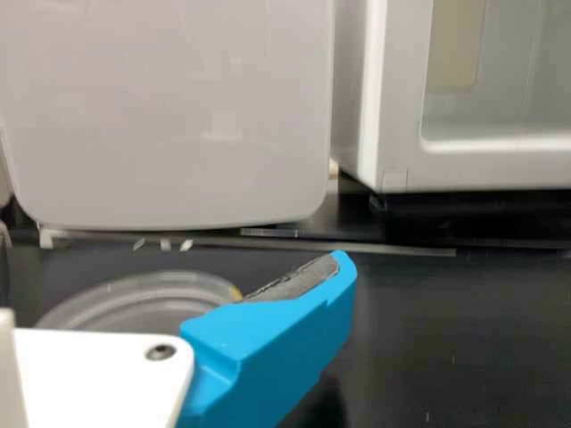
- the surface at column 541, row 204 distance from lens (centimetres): 33.0
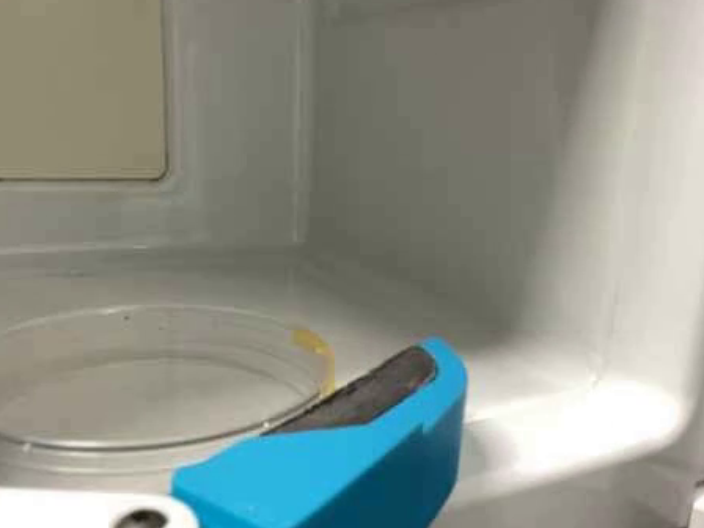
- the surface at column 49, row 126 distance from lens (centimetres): 32.7
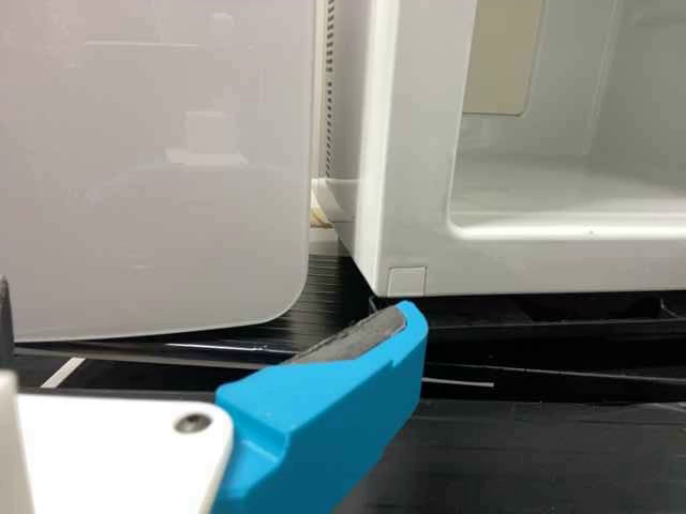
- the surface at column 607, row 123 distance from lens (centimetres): 46.4
